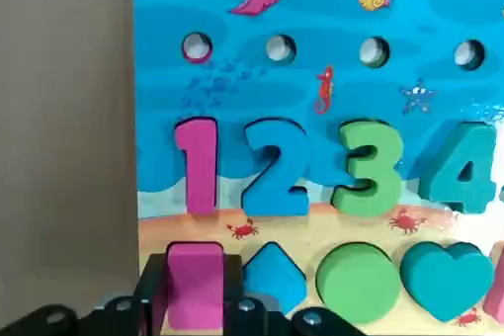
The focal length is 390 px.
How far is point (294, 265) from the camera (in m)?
0.16
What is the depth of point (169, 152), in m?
0.15
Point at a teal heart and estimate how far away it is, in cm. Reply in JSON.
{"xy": [449, 279], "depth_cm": 15.9}
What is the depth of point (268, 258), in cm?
15.8
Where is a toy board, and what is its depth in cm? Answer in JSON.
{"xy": [332, 63], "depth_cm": 14.8}
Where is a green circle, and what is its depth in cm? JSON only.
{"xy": [359, 284], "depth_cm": 15.9}
